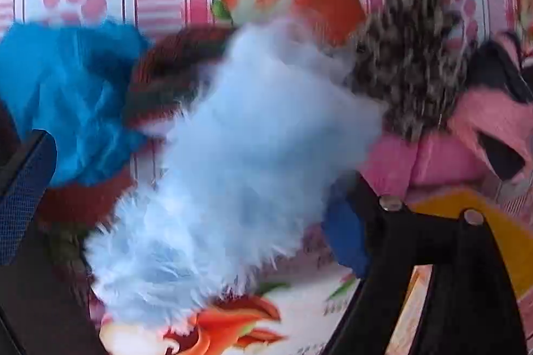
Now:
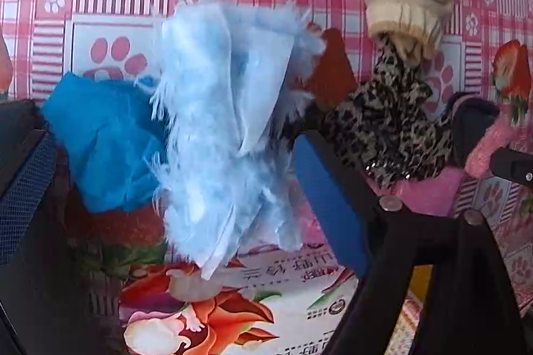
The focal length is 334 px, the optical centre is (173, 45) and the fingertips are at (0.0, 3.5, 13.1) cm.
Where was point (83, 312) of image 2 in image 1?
[69, 307]
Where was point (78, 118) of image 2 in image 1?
[17, 68]
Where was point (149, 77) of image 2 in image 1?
[110, 19]
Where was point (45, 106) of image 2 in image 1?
out of view
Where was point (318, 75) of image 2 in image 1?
[317, 2]
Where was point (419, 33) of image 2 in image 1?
out of view
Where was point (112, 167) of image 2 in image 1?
[61, 127]
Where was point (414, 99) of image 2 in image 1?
[439, 30]
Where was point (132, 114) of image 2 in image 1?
[80, 57]
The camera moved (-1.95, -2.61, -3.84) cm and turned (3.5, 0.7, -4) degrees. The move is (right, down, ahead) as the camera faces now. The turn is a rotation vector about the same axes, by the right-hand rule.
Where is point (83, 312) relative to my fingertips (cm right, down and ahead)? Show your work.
In image 1: (69, 307)
Lens distortion: too large to triangulate
Depth by eye ~ 19.8 cm
Right of the camera ~ -7.3 cm
Down from the camera ~ 21.7 cm
Offset = (right, down, depth) - fingertips = (-7.3, 21.7, 19.8) - (0.0, 3.5, 13.1) = (-7.3, 18.2, 6.7) cm
Is that point where the fingertips would close? no
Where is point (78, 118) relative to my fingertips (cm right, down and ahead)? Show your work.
In image 1: (17, 68)
Lens distortion: too large to triangulate
Depth by eye ~ 17.6 cm
Right of the camera ~ -5.2 cm
Down from the camera ~ 4.0 cm
Offset = (right, down, depth) - fingertips = (-5.2, 4.0, 17.6) - (0.0, 3.5, 13.1) = (-5.2, 0.5, 4.5) cm
Is that point where the fingertips would close? no
